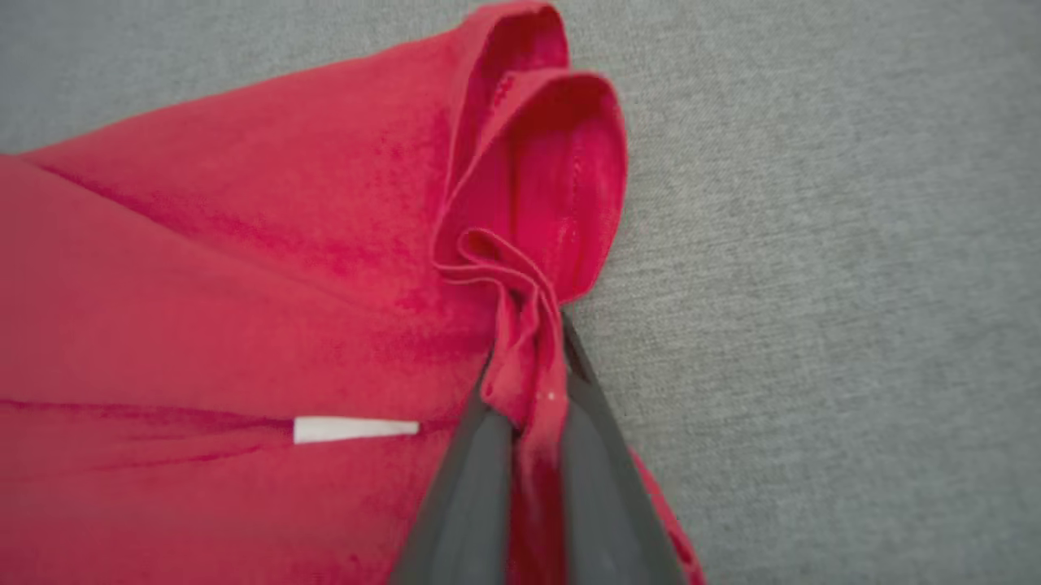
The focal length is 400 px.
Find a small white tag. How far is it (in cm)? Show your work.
Pixel: (354, 428)
Opposite edges: (293, 431), (414, 421)
Size in pixels = sqrt((414 - 293)^2 + (431 - 421)^2) = 121 px
True size ≈ 2.8 cm
Distance = focal length * true size / size in pixels = 400 * 2.8 / 121 = 9.3 cm
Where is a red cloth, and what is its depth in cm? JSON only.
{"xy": [244, 284], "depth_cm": 9.5}
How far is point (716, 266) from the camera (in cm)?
9.8
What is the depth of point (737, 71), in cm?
11.3
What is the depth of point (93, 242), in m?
0.101
